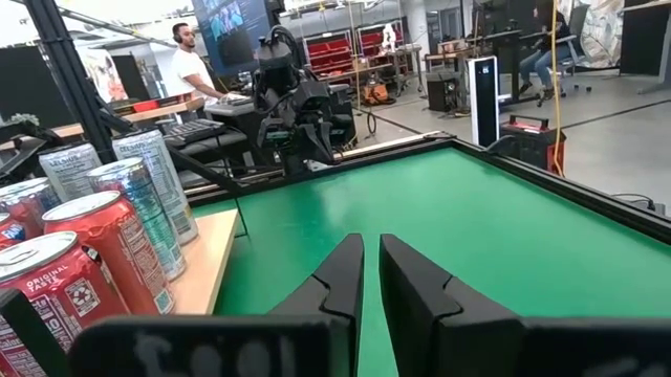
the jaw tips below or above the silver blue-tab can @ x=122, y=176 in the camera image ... below
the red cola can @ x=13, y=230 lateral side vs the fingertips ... left
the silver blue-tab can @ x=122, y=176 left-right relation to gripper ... left
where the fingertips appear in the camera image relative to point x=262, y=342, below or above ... above
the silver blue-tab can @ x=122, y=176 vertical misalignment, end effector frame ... down 0.049 m
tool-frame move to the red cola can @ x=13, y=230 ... left 0.278 m, down 0.073 m, forward 0.152 m
